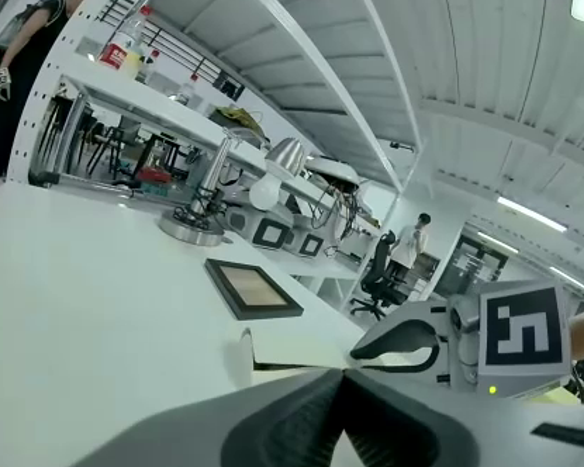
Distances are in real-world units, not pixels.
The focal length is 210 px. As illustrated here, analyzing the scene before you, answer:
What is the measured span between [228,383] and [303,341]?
0.301 feet

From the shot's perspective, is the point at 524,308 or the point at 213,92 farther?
the point at 213,92

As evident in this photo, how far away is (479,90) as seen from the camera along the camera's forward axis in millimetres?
1481

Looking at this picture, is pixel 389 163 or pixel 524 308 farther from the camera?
pixel 389 163

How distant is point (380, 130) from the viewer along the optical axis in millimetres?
1669

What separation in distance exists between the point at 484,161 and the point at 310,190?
331.0 cm

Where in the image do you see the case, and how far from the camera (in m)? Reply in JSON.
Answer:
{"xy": [300, 348], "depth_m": 0.204}

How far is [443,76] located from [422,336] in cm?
274.4

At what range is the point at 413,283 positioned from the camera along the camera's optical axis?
3.969 meters

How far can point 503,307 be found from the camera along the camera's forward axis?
97 mm

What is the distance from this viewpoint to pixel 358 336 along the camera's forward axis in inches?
12.70

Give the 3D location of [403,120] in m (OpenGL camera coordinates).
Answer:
(0.762, 0.849, -1.325)

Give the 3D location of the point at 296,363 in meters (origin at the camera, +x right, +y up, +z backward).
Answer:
(0.000, -0.123, -0.181)

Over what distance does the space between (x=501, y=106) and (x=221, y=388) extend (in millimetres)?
2955

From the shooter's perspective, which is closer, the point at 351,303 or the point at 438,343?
the point at 438,343

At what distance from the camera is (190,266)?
33.7 centimetres

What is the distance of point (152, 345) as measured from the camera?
16.2 centimetres

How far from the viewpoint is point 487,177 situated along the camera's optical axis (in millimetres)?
2669
